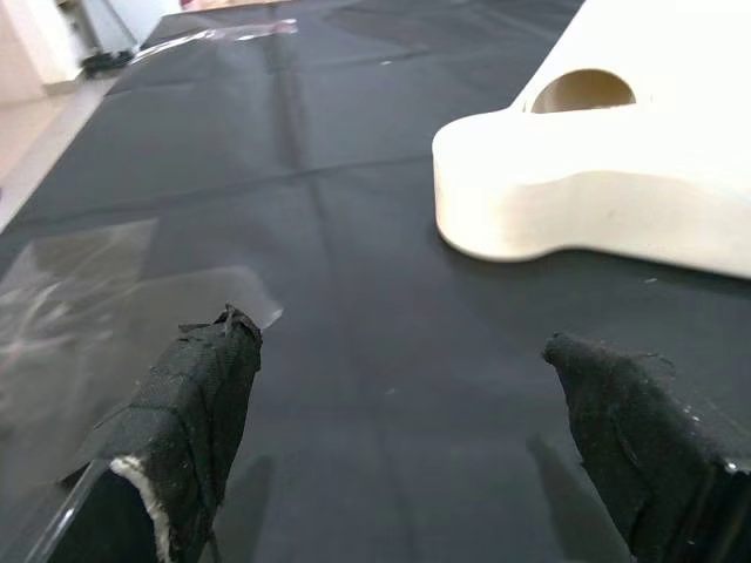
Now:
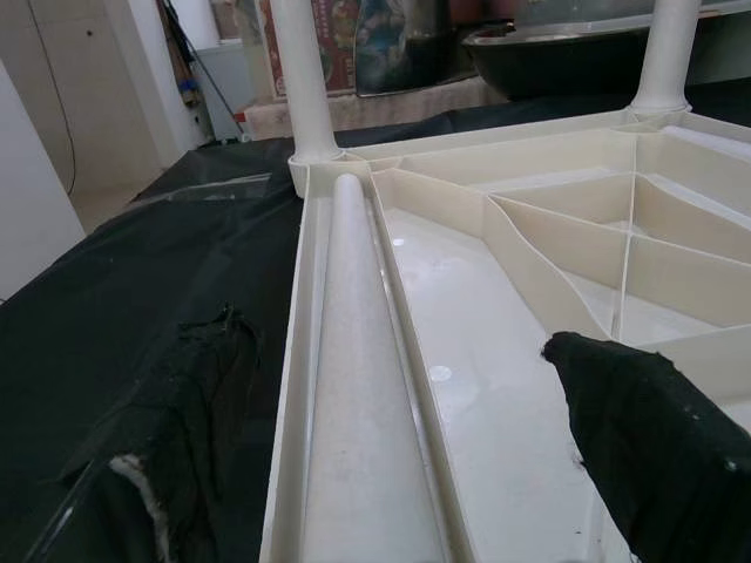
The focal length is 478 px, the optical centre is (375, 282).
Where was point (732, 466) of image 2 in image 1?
on the gripper
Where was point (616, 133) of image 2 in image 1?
out of view
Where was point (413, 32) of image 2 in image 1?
out of view
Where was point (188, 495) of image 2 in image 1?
on the gripper
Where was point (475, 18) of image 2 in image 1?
out of view
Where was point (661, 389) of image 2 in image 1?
on the gripper
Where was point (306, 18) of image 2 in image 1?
out of view
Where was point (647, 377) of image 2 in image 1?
on the gripper
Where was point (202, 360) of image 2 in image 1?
on the gripper
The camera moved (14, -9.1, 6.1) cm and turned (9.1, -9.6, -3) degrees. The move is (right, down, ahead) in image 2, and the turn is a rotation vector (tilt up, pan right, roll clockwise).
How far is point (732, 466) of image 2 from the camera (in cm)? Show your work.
In image 1: it moves with the camera, so can't triangulate
Depth by eye ≈ 5.6 cm
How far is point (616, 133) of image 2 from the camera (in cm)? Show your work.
In image 1: out of view, so can't triangulate
Depth by eye ≈ 40.6 cm
